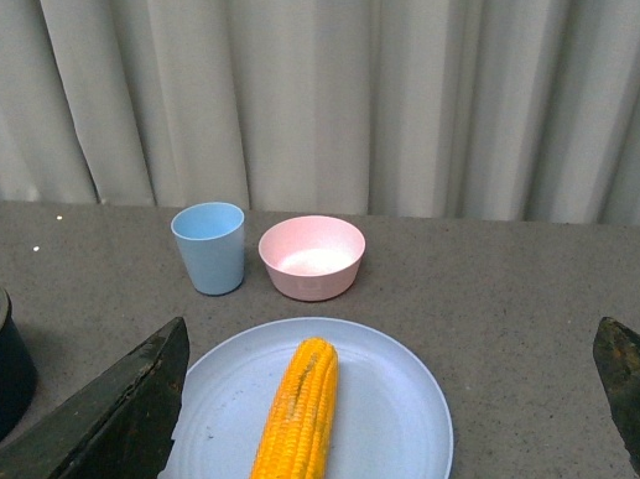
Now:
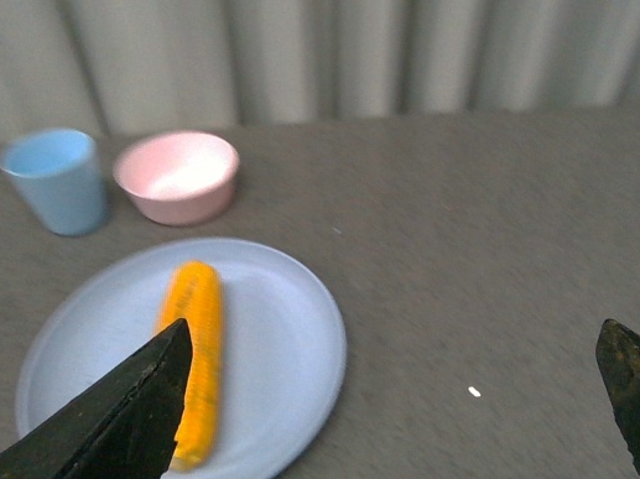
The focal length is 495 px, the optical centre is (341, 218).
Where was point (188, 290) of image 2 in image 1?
[309, 364]
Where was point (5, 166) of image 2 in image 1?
[168, 226]
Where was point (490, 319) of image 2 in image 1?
[613, 453]
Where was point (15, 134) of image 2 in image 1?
[181, 199]
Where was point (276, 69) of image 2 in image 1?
[410, 167]
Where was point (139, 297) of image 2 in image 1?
[261, 362]
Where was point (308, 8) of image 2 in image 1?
[447, 115]
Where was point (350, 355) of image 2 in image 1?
[456, 461]
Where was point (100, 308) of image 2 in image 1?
[228, 367]
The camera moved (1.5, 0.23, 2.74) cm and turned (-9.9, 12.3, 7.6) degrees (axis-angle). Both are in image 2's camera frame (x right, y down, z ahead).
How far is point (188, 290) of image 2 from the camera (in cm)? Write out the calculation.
Same point in image 1: (309, 364)
Lens distortion: small
Without the rotation = (309, 364) rotated by (9.9, -12.3, -7.6) degrees = (217, 288)
Disparity in x = 217 - 188 = 29 px
Pixels from centre = 217 - 341 = -124 px
Depth = (focal length × move right - pixels from centre × move ahead) / disparity = (495 × 1.5 - (-124) × 2.74) / 29 = (742.5 - (-339.76)) / 29 = 1082.26 / 29 = 37.3 cm
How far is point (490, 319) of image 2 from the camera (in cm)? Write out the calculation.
Same point in image 1: (613, 453)
Lens distortion: small
Without the rotation = (613, 453) rotated by (9.9, -12.3, -7.6) degrees = (496, 314)
Disparity in x = 496 - 490 = 6 px, too small to triangulate
Estimated depth ≈ 42.0 cm
